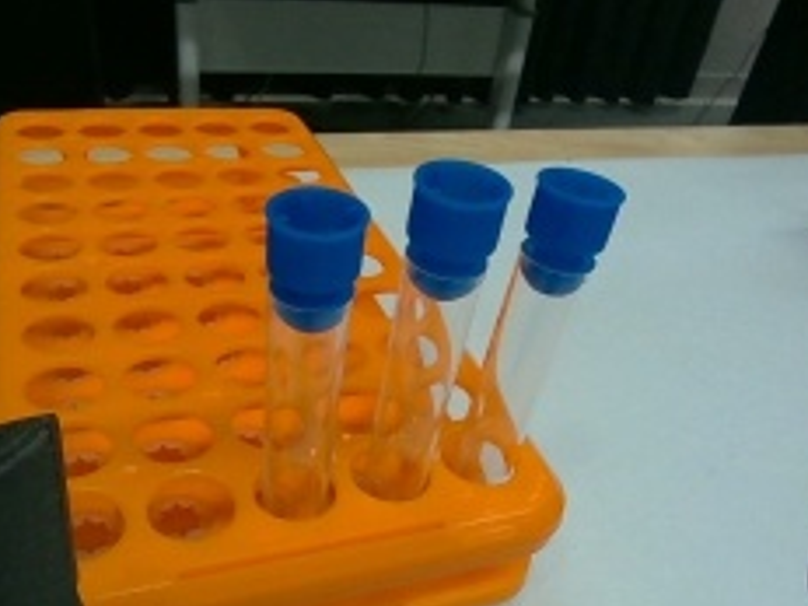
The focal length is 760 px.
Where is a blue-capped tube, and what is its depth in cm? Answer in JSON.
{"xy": [459, 190], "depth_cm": 12.2}
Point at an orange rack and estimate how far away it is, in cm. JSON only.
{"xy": [229, 590], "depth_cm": 15.0}
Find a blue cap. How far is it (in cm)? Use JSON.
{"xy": [316, 215], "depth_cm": 12.2}
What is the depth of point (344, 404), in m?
0.191
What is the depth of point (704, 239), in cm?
39.7
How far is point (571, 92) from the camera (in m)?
2.419
